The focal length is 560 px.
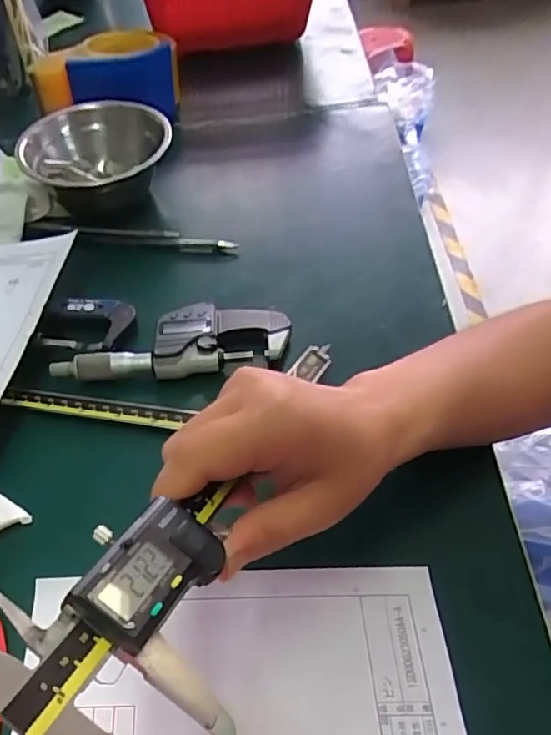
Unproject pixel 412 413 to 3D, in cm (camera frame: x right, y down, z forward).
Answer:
(6.0, 2.5, 27.1)

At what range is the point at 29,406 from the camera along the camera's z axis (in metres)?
0.356

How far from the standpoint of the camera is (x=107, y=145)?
554 mm

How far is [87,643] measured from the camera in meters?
0.149

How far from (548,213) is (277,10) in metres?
1.396

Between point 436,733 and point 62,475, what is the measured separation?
0.244m

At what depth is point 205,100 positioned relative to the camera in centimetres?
67.3

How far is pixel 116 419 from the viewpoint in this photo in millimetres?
352

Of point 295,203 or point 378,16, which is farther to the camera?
point 378,16

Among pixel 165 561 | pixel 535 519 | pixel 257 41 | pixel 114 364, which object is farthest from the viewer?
pixel 257 41

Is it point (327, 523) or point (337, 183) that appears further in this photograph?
point (337, 183)

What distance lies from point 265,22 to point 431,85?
4.210 feet

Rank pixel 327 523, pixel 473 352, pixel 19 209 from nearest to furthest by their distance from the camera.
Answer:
pixel 327 523
pixel 473 352
pixel 19 209

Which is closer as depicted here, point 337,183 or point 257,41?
point 337,183

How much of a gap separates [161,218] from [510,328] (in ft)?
1.064

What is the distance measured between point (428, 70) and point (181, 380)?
1756mm

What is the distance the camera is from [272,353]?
1.257ft

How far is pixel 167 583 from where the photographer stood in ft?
0.561

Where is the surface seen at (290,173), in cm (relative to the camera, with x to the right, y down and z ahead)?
(0.6, -16.3, 57.5)

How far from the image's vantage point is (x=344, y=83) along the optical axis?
660mm

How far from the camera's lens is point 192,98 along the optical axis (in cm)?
67.6

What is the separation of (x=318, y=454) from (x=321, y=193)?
38.0 centimetres

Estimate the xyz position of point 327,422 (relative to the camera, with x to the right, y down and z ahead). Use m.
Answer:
(0.019, 0.025, 0.232)
